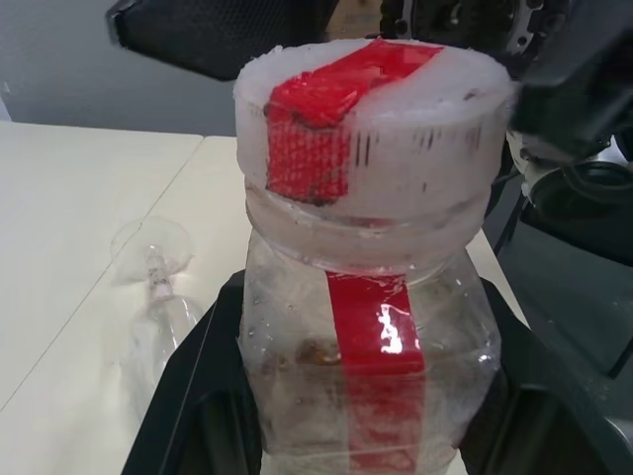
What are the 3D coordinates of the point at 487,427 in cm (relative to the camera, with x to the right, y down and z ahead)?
(2.7, 3.0, 6.3)

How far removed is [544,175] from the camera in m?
0.270

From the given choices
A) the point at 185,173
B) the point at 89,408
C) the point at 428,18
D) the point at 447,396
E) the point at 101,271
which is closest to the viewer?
the point at 447,396

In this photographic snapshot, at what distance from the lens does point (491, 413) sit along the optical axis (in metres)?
0.061

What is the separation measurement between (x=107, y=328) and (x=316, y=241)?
1.028 feet

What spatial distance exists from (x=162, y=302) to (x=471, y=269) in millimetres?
312

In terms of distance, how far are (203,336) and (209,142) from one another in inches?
22.69

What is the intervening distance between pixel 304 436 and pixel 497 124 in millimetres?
58

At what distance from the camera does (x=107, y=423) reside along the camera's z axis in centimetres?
25.2

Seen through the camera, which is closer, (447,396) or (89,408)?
(447,396)

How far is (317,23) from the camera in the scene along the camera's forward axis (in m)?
0.101

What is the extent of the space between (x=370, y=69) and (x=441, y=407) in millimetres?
54

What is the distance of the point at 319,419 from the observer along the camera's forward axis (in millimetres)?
61

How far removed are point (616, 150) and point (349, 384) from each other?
27.5 cm

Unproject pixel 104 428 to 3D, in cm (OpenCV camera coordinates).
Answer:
(-14.0, 12.3, 24.9)

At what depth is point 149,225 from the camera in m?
0.420

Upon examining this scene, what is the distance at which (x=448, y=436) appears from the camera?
2.54 inches

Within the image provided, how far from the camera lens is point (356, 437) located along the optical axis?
62 mm

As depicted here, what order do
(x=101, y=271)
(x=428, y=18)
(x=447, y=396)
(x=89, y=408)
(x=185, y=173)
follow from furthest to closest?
(x=185, y=173)
(x=101, y=271)
(x=89, y=408)
(x=428, y=18)
(x=447, y=396)

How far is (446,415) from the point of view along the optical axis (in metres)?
0.061

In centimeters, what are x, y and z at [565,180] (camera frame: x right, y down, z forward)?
(16.4, -4.0, 26.1)

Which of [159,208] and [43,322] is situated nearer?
[43,322]

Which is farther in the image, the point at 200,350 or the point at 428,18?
the point at 428,18
